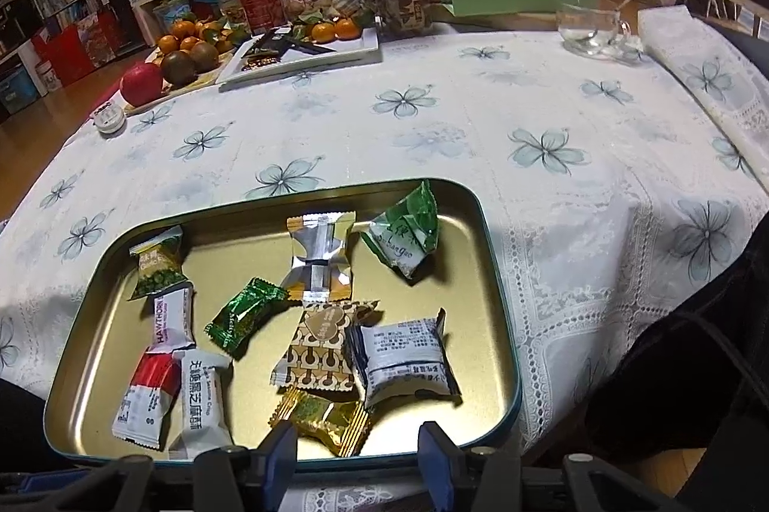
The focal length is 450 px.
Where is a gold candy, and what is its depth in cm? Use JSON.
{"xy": [339, 424], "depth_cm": 23.3}
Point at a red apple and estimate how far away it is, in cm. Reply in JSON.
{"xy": [140, 84], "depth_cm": 58.8}
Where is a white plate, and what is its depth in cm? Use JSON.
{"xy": [363, 49], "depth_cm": 54.7}
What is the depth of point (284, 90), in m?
0.541
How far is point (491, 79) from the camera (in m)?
0.471
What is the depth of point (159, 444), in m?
0.255
